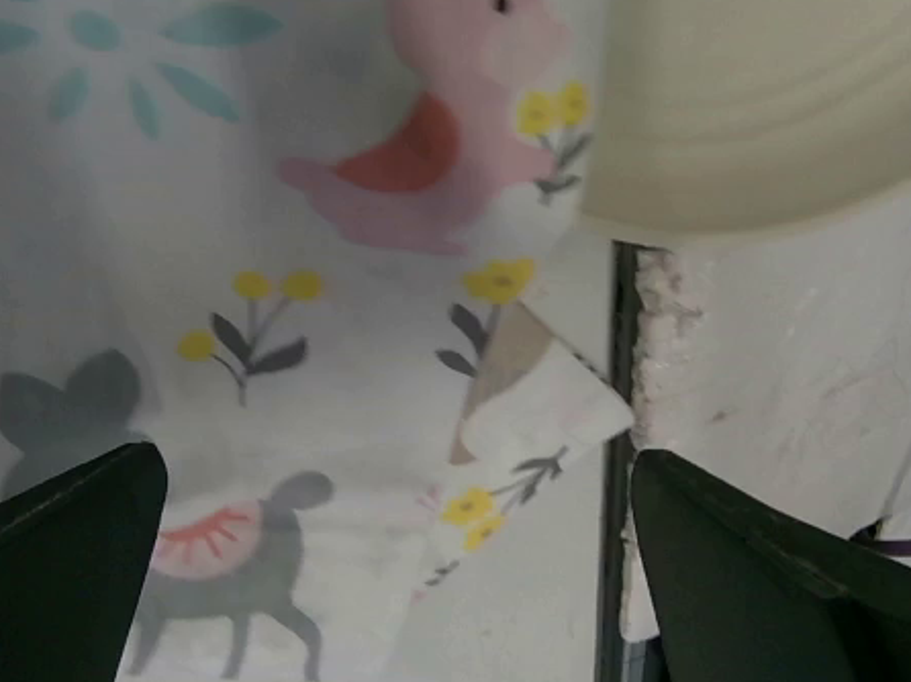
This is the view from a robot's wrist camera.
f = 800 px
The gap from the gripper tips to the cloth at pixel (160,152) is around 2.7 inches.
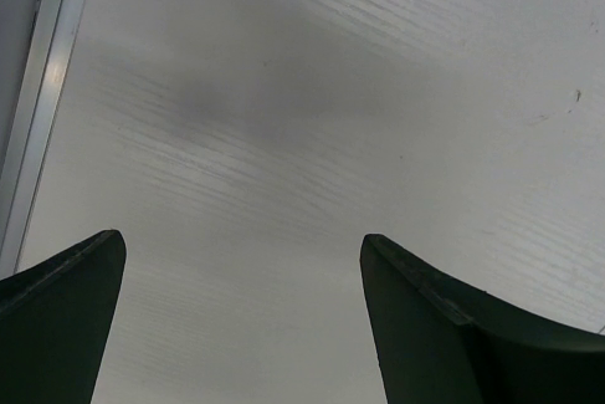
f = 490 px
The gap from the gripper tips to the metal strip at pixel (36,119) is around 4.7 inches.
